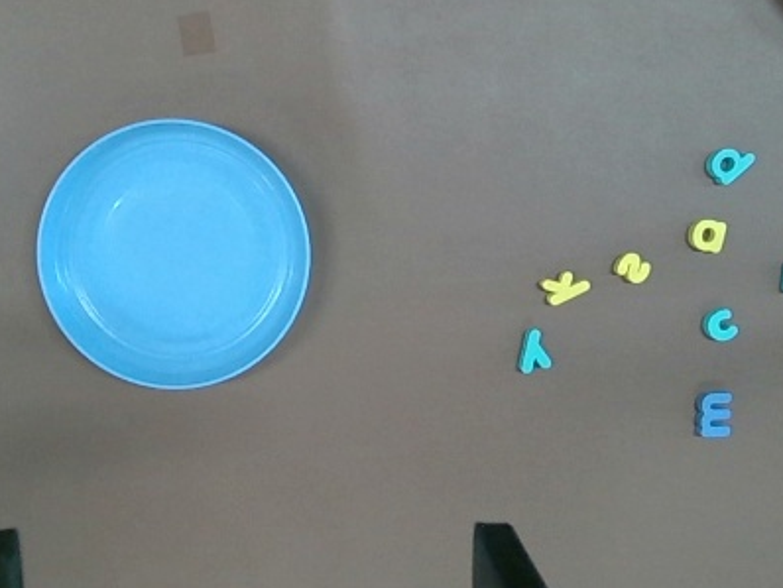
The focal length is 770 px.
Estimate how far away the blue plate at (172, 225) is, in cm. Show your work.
True size ≈ 19.8 cm
Edge pixels: (38, 254), (309, 254)
Apparent size = 309 − 38 = 271 px
Distance = focal length × true size / apparent size = 770 × 19.8 / 271 = 56.3 cm
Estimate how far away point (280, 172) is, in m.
0.573
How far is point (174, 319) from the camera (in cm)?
57.6
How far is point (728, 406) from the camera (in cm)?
60.4
